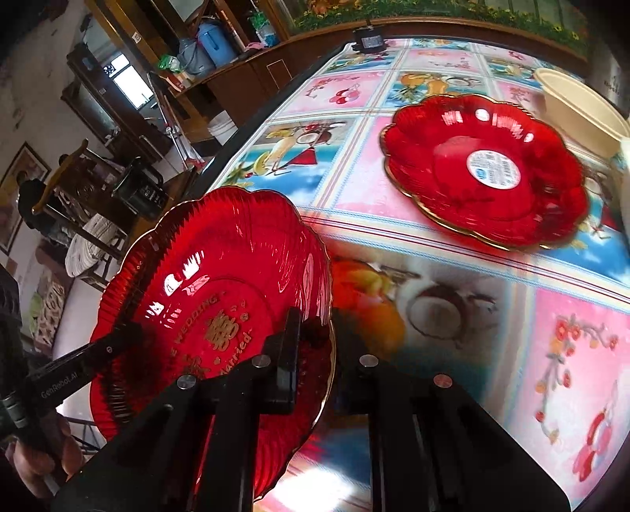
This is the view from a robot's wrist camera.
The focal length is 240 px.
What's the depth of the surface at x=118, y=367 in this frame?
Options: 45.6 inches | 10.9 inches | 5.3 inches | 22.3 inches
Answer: 5.3 inches
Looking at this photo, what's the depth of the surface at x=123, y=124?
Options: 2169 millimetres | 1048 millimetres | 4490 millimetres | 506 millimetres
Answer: 2169 millimetres
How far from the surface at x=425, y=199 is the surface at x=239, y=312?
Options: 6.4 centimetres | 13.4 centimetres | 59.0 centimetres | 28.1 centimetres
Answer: 13.4 centimetres
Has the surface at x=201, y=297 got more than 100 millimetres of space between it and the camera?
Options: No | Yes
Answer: Yes
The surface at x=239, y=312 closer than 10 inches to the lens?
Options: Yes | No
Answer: Yes
